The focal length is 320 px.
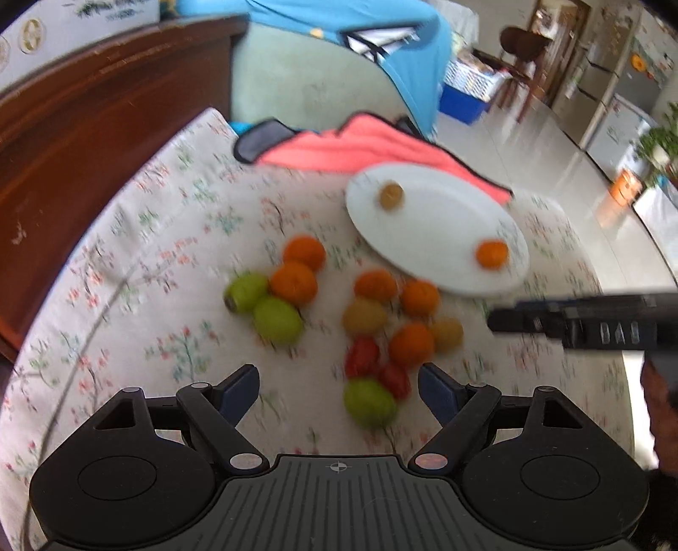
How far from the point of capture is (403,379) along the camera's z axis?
0.645ft

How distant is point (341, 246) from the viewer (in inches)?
10.93

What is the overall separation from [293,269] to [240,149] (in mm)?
232

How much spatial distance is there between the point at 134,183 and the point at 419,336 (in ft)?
0.930

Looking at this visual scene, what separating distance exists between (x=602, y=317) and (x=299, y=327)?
17.9 cm

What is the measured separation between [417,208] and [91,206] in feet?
1.078

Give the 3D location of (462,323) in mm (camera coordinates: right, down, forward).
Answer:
(101, 25, 246)

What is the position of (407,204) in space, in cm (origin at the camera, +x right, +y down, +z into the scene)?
(7.4, -9.8, 33.1)

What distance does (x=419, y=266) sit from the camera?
26.4 centimetres

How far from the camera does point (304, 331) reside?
0.728ft

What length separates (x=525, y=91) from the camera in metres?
2.005

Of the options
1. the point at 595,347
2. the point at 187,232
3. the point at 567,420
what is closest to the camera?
the point at 567,420

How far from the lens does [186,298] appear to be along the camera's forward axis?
0.222m

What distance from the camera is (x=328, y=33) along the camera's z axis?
1.056 ft

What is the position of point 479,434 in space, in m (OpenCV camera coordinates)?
(0.036, 0.037, 0.071)

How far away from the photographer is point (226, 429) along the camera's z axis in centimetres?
7.1

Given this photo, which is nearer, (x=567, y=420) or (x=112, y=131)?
(x=567, y=420)

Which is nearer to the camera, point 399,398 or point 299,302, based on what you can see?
point 399,398

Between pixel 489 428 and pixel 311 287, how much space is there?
15.9 centimetres

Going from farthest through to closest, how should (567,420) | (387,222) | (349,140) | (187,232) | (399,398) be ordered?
1. (349,140)
2. (387,222)
3. (187,232)
4. (399,398)
5. (567,420)

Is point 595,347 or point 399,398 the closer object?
point 595,347

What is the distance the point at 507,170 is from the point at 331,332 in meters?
1.452

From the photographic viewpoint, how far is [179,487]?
46 mm
